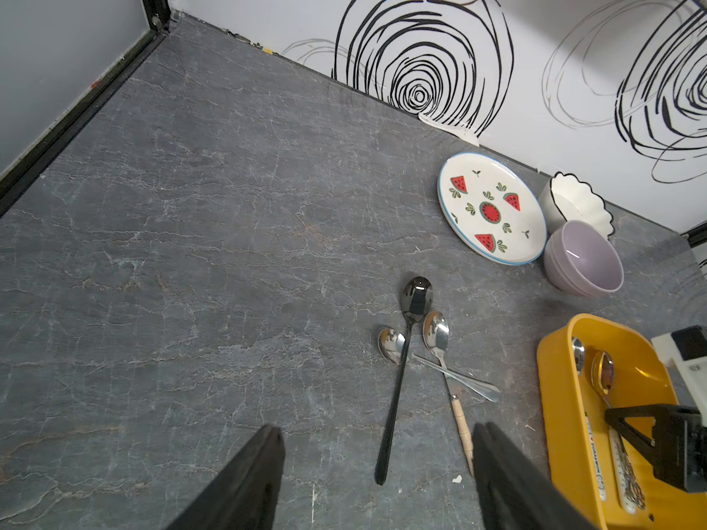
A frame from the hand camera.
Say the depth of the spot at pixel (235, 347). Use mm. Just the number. 298
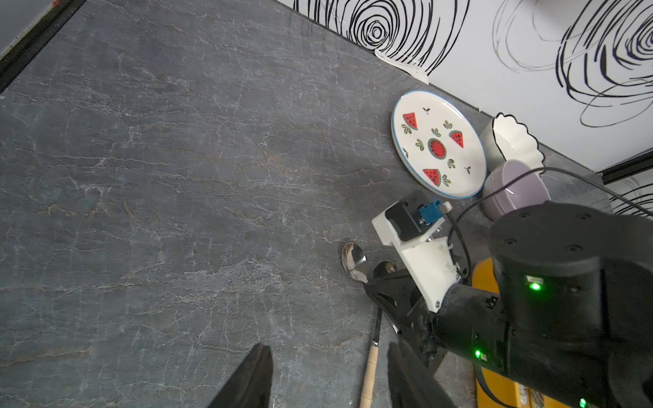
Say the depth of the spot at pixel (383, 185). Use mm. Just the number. 388
